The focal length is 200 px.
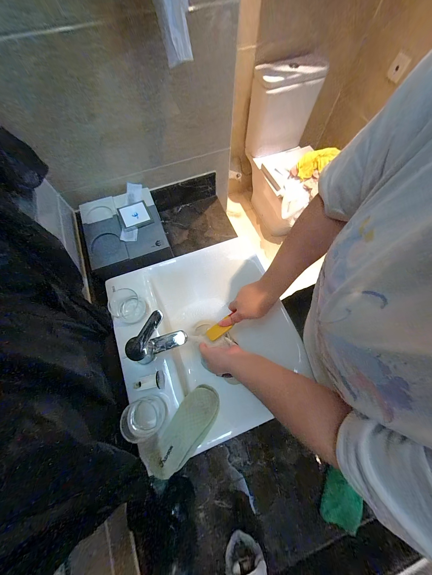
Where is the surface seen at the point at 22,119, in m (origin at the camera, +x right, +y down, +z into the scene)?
(-0.419, -0.365, 0.436)

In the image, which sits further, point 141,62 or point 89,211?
point 89,211

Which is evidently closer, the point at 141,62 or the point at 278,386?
the point at 278,386

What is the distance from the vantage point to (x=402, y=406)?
0.175 meters

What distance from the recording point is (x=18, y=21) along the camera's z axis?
0.314 m

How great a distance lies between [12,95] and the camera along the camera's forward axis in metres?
0.393

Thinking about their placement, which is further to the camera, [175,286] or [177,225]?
[177,225]

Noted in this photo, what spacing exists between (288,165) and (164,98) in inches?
39.96

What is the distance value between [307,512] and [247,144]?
1932 mm

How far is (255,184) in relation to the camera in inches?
69.91

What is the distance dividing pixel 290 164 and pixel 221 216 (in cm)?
82.4

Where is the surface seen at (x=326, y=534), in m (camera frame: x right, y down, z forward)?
(0.252, 0.562, 0.457)

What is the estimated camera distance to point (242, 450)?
1.764 ft

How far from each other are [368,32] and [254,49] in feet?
1.884

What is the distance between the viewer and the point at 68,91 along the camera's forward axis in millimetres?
419

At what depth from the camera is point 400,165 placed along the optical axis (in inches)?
8.02

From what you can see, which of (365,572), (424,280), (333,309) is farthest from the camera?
(365,572)

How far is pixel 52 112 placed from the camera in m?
0.440

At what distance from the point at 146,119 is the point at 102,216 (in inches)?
11.82

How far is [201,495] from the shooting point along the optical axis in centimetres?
50.0

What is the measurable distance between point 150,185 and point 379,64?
1553 mm

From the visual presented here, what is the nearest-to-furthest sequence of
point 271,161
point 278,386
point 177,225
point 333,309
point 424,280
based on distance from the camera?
point 424,280
point 333,309
point 278,386
point 177,225
point 271,161

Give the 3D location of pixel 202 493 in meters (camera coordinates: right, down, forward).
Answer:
(-0.033, 0.517, 0.503)
